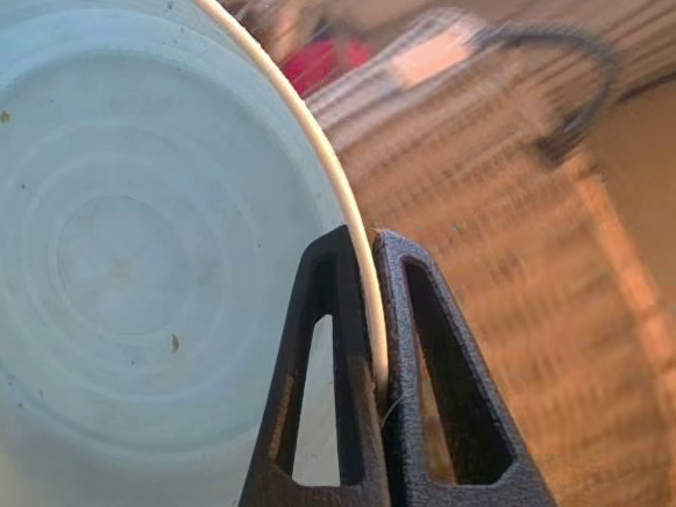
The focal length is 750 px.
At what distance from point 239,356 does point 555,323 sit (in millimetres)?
349

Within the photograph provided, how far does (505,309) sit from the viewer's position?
19.01 inches

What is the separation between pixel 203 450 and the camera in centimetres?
17.9

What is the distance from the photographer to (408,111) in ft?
1.697

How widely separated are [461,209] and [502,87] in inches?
3.32

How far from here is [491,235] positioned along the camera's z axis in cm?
48.6

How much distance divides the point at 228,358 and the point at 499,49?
15.65 inches

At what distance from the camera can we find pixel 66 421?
0.597ft

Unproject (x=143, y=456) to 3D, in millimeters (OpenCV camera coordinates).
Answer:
(-48, 50, 181)

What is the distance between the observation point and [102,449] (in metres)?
0.181

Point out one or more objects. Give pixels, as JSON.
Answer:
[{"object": "dish", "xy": [1, 264]}]

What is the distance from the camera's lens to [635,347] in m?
0.467

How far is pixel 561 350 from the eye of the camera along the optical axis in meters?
0.482

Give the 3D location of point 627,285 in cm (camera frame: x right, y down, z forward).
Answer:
(17.7, 2.0, 46.3)
